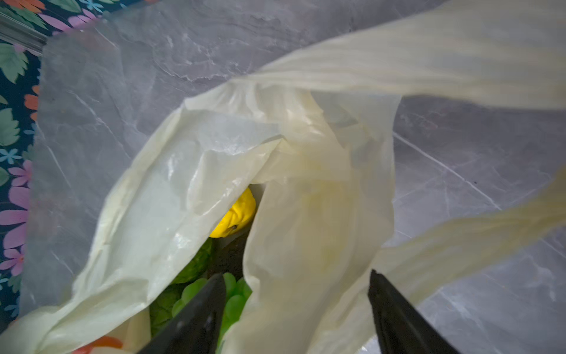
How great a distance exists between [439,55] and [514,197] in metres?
0.15

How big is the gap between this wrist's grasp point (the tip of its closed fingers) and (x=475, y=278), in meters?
0.20

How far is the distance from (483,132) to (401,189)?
92 mm

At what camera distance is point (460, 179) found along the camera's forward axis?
200 mm

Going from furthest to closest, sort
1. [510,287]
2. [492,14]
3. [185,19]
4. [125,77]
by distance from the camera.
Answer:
[125,77] → [185,19] → [492,14] → [510,287]

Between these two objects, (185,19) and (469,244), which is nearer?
(469,244)

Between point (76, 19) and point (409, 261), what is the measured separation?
2.350 feet

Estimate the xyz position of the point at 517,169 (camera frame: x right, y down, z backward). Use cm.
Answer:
(21.3, -0.2, -18.7)

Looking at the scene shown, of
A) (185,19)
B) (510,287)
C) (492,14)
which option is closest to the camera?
(510,287)

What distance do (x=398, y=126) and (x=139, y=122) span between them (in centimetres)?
39.8

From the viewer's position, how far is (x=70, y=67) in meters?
0.41

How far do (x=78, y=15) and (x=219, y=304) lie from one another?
2.036ft

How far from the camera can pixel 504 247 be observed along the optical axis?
0.18 meters

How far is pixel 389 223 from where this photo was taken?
0.21 metres

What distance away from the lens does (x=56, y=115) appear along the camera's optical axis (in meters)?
0.41

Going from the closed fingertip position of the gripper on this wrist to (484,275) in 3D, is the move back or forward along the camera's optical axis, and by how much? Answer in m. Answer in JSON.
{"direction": "forward", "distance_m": 0.093}

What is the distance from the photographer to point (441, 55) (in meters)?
0.21

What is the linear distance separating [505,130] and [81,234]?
0.63 metres

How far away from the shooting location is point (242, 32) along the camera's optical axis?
0.960 ft

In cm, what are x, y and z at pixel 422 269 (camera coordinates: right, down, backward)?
(13.1, 9.1, -20.0)

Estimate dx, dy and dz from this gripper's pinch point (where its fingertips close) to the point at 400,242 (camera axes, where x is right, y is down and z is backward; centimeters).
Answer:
(11.4, 1.9, -11.5)

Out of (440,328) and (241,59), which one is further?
(241,59)

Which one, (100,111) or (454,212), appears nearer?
(454,212)

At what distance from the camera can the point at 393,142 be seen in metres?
0.22

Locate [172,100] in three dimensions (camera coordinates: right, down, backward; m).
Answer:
(-0.193, -0.109, -0.321)

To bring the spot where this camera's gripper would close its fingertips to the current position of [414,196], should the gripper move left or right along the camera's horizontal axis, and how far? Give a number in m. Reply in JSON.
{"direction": "right", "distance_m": 0.129}

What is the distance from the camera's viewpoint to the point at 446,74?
0.21 meters
